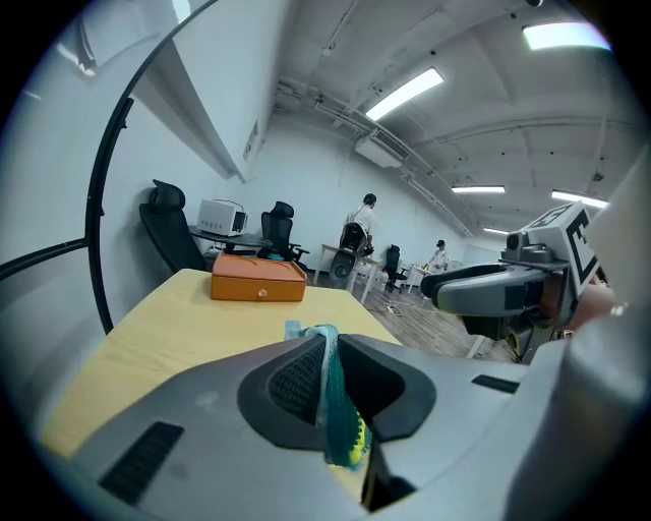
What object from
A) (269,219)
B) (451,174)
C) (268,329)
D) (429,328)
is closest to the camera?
(268,329)

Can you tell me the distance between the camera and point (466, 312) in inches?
4.01

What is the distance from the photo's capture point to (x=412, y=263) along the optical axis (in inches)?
174.78

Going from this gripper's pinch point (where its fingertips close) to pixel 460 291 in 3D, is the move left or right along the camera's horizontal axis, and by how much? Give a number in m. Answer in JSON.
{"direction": "right", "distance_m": 0.100}

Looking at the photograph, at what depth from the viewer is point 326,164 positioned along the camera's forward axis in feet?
9.34

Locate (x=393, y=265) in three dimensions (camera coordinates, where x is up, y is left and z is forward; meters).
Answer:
(-0.129, -1.705, 3.891)

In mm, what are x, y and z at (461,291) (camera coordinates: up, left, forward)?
(-26, -109, 102)

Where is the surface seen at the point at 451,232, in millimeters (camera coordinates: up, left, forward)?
(1060, -4670, 4919)

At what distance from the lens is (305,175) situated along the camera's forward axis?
9.099 feet

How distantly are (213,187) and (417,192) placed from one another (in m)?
4.75

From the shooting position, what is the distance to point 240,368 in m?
0.06

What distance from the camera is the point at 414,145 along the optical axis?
2695 millimetres

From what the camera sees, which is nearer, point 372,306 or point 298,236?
point 372,306

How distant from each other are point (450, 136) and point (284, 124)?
3178mm

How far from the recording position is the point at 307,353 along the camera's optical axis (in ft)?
0.27

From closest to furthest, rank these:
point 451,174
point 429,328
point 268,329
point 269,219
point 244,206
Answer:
point 268,329 < point 269,219 < point 429,328 < point 244,206 < point 451,174

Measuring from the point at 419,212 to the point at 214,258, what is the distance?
16.298 ft

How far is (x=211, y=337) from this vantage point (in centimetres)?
21.2

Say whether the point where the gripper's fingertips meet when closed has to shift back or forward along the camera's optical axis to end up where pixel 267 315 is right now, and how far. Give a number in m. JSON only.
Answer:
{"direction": "forward", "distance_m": 0.217}

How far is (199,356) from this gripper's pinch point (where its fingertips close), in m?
0.23

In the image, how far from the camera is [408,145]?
2786 millimetres

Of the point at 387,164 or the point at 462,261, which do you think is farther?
the point at 462,261

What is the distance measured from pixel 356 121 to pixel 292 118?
49.35 inches

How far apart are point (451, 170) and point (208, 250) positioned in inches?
214.19

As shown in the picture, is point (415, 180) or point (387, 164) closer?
point (387, 164)

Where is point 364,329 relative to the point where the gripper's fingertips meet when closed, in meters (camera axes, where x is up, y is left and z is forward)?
(-0.129, -0.087, 0.271)

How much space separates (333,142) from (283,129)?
3.428 ft
